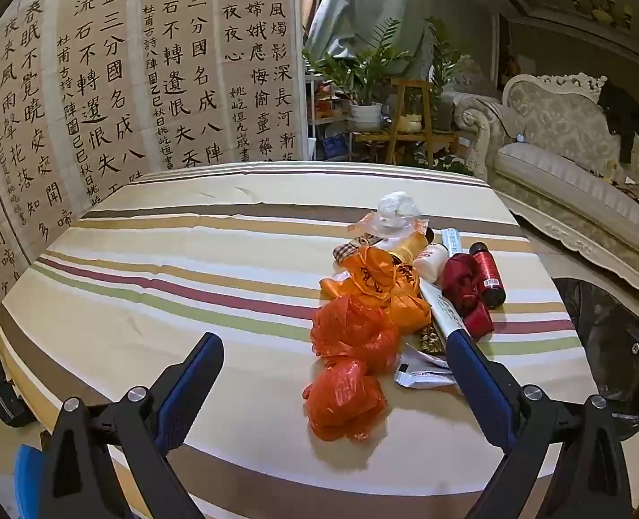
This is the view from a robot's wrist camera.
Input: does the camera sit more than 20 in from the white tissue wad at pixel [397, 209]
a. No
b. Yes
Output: a
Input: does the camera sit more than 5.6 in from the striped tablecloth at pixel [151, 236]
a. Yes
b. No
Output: a
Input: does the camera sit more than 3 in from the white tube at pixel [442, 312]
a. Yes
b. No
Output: a
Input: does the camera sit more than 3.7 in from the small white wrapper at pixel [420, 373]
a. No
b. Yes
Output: b
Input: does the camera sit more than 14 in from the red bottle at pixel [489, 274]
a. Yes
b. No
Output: b
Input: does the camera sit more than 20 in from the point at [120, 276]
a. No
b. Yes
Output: a
